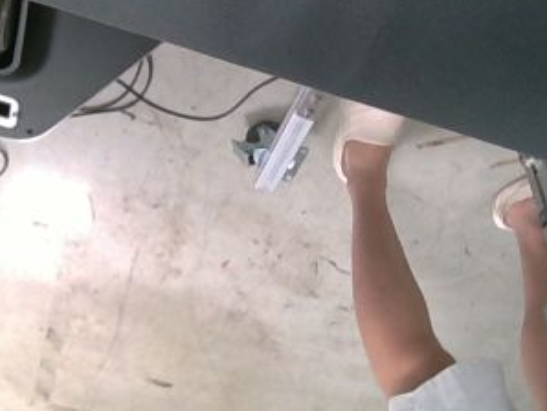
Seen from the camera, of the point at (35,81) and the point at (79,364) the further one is the point at (79,364).
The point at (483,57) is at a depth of 0.7 ft.
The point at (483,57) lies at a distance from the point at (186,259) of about 5.1 ft.
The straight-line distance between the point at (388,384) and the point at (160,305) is 3.3 ft.
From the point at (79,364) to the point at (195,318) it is 1.5 ft.
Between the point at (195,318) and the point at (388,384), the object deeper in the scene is the point at (195,318).
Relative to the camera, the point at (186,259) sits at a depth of 5.7 ft.
